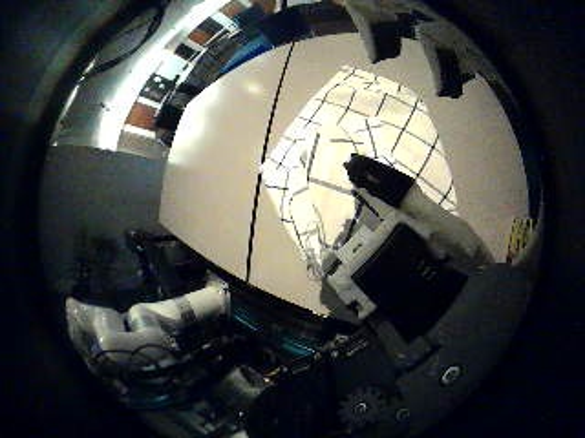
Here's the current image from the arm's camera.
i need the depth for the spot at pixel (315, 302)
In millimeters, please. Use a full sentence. The spot at pixel (315, 302) is at a depth of 231 millimeters.
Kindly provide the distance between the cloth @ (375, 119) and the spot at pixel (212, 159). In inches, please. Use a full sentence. The 3D distance between the cloth @ (375, 119) and the spot at pixel (212, 159) comes to 17.8 inches.
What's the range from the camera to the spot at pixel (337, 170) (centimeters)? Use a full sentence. The distance between the lens and the spot at pixel (337, 170) is 11.9 centimeters.
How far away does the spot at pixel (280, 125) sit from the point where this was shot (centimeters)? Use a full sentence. The depth of the spot at pixel (280, 125) is 28.2 centimeters.
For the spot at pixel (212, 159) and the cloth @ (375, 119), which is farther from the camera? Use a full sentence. When the spot at pixel (212, 159) and the cloth @ (375, 119) are compared by camera distance, the farther is the spot at pixel (212, 159).
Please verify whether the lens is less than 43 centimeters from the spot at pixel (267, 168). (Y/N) Y
